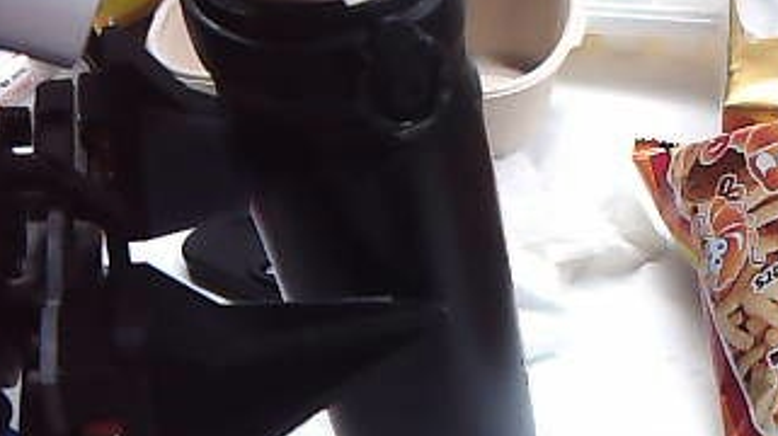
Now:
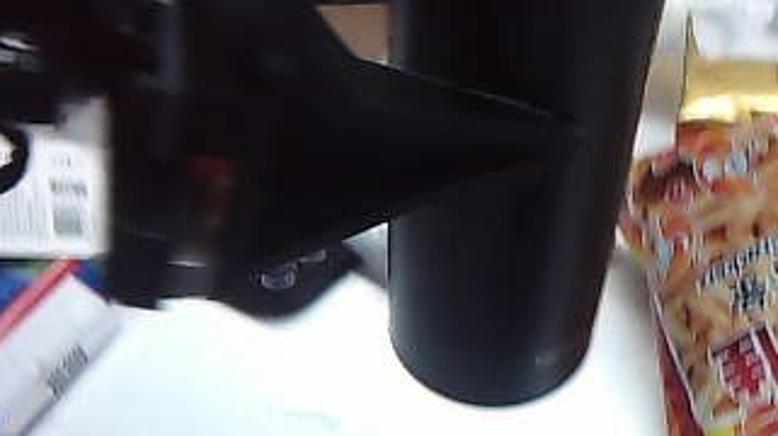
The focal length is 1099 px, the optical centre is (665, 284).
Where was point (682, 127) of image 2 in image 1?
[729, 111]
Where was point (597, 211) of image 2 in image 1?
moved
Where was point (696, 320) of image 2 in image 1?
[753, 322]
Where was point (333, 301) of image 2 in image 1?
hidden
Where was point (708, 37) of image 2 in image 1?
[754, 16]
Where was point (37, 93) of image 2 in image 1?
moved
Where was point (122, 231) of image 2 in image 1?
moved
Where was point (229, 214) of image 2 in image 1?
moved
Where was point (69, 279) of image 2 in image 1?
hidden
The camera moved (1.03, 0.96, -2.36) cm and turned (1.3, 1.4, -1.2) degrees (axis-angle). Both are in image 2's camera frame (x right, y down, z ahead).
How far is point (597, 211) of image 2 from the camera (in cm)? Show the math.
In image 1: it moved, so can't triangulate
Depth: about 27.9 cm
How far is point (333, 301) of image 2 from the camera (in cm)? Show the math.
In image 1: hidden, so can't triangulate
Depth: about 47.7 cm
